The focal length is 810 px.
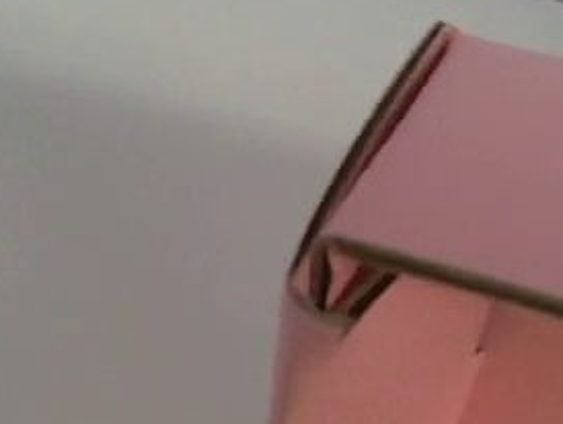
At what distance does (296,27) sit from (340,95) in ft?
0.139

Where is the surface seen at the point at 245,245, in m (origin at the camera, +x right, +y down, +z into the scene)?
(-0.014, 0.014, 0.322)

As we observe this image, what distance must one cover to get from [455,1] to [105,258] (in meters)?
0.331

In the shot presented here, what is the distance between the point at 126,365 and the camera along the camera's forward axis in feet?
0.872

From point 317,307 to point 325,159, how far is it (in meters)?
0.317

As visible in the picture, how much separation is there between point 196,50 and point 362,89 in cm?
9.5

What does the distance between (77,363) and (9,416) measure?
0.095 ft

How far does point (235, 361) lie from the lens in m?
0.289

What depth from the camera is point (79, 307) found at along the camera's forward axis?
26.8 centimetres

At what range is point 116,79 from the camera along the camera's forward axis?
334 millimetres

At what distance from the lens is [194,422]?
0.267 meters

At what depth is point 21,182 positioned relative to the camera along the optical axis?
283 millimetres

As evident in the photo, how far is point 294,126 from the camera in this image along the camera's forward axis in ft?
1.239

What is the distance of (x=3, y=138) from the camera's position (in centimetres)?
28.9

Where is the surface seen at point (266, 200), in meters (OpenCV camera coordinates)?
(-0.007, -0.004, 0.342)

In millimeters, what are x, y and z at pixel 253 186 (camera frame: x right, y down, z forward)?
(-12, -10, 343)

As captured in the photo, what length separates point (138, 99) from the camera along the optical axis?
334mm
